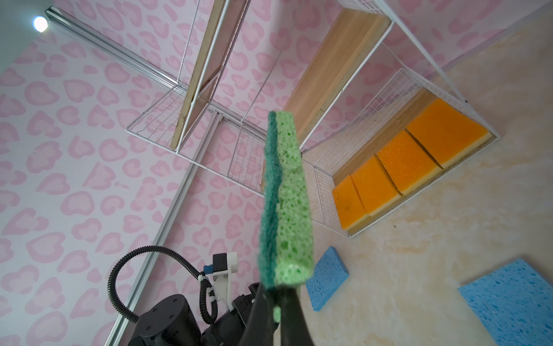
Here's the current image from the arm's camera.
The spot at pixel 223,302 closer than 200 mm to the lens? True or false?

False.

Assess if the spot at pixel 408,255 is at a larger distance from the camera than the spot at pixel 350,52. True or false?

True.

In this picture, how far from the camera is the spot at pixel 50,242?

516 mm.

